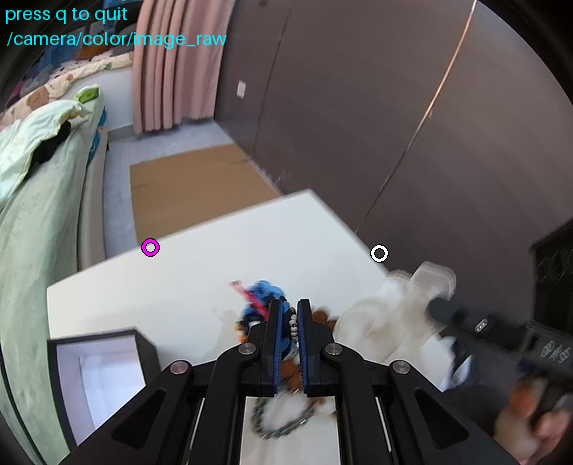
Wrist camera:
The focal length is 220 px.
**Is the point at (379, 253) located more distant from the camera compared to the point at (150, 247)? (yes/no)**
Yes.

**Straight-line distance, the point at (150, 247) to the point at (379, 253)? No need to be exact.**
661 mm.

